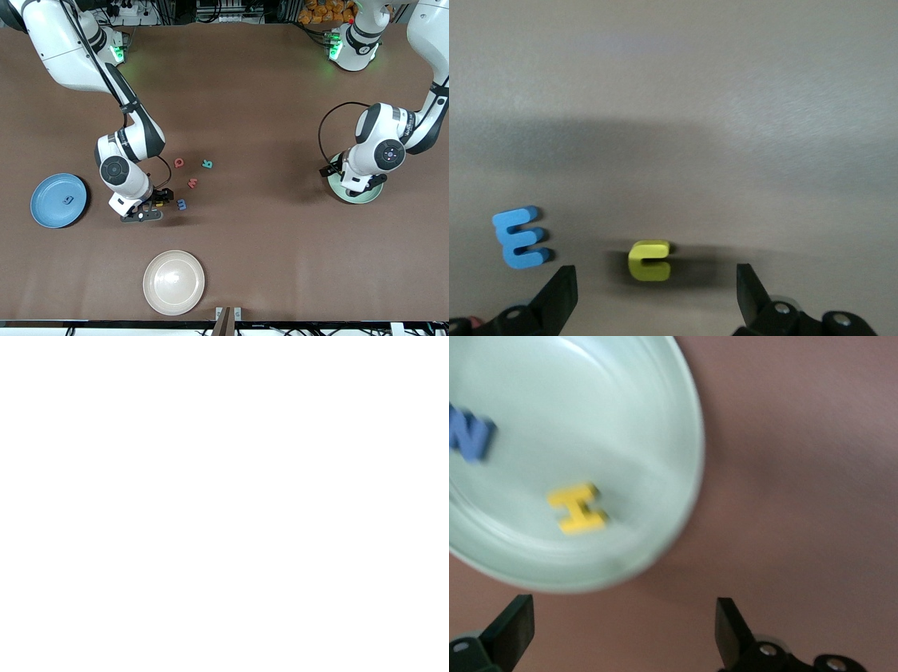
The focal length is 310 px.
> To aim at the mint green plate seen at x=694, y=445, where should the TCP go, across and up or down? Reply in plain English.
Needs 39 mm to the right and 90 mm up to point at the mint green plate seen at x=694, y=445.
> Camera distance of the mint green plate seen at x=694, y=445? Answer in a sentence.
It's 176 mm away.
